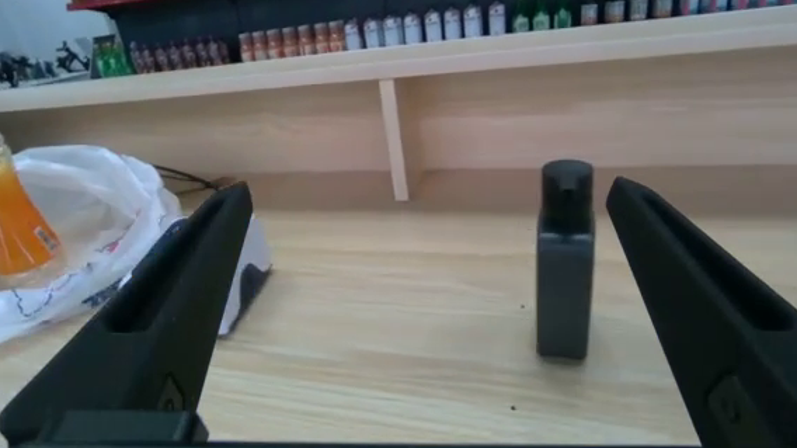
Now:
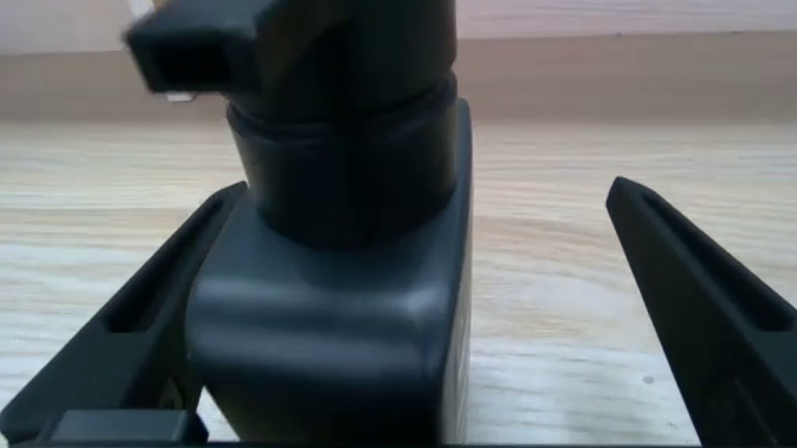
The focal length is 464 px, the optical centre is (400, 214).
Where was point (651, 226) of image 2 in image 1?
on the gripper
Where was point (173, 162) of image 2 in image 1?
[418, 227]
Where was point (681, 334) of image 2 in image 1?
on the gripper
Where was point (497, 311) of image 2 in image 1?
[606, 292]
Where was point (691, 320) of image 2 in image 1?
on the gripper
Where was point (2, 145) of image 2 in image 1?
[315, 217]
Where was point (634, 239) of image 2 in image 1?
on the gripper
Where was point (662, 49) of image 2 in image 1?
[701, 173]
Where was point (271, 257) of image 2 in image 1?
[559, 228]
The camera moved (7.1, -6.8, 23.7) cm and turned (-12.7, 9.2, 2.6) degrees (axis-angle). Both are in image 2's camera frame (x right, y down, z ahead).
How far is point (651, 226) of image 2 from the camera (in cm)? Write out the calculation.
Match in image 1: it moves with the camera, so can't triangulate
Estimated depth ~ 10.6 cm
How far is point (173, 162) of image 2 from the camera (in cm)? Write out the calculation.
Match in image 1: (418, 227)
Lens distortion: small
Without the rotation = (418, 227) rotated by (12.7, -9.2, -2.6) degrees = (341, 123)
Shift in x = 341 - 173 = 168 px
Pixels from centre = 341 - 400 = -59 px
Depth = (focal length * move right - pixels from centre * move ahead) / shift = (464 * 7.1 - (-59) * 23.7) / 168 = (3294.4 - (-1398.3)) / 168 = 4692.7 / 168 = 27.9 cm
